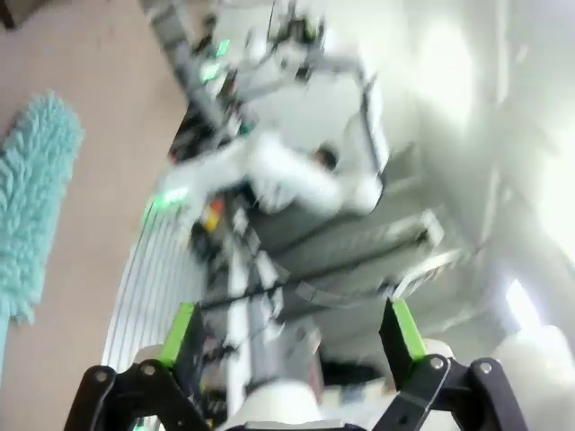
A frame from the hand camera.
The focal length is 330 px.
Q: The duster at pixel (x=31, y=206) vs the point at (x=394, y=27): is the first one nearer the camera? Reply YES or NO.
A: YES.
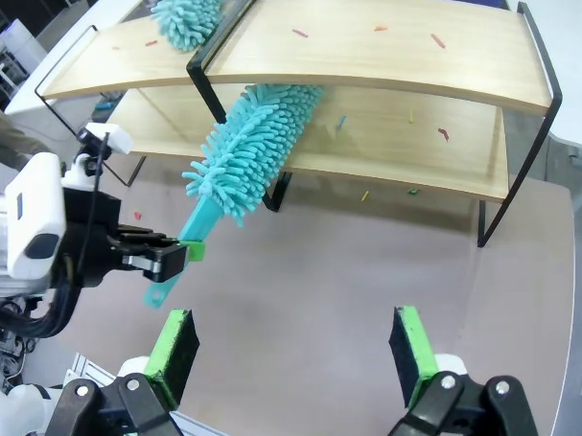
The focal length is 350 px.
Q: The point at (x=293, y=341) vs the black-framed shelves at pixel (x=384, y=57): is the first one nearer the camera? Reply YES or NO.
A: NO.
